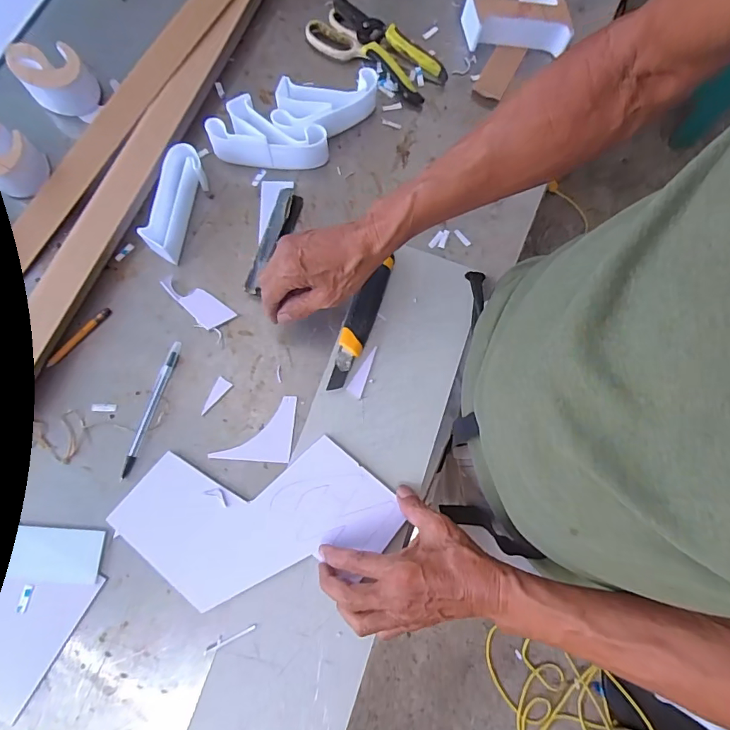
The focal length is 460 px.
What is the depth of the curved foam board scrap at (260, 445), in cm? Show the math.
Edges: (208, 454), (291, 453)
Physical span ~ 8.8 cm
Span in the image = sqrt((291 - 208)**2 + (454 - 453)**2) = 83 px
Depth = focal length * physical span / span in the image = 460 * 8.8 / 83 = 48.8 cm
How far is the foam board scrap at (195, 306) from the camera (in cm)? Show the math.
Edges: (163, 279), (224, 324)
Physical span ~ 8.5 cm
Span in the image = sqrt((224 - 163)**2 + (324 - 279)**2) = 76 px
Depth = focal length * physical span / span in the image = 460 * 8.5 / 76 = 51.4 cm
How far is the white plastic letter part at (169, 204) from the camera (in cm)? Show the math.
Edges: (196, 150), (152, 251)
Physical span ~ 12.6 cm
Span in the image = sqrt((196 - 152)**2 + (251 - 150)**2) = 110 px
Depth = focal length * physical span / span in the image = 460 * 12.6 / 110 = 52.7 cm
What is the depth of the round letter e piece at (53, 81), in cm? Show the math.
Edges: (21, 42), (84, 116)
Physical span ~ 11.6 cm
Span in the image = sqrt((84 - 21)**2 + (116 - 42)**2) = 97 px
Depth = focal length * physical span / span in the image = 460 * 11.6 / 97 = 55.0 cm
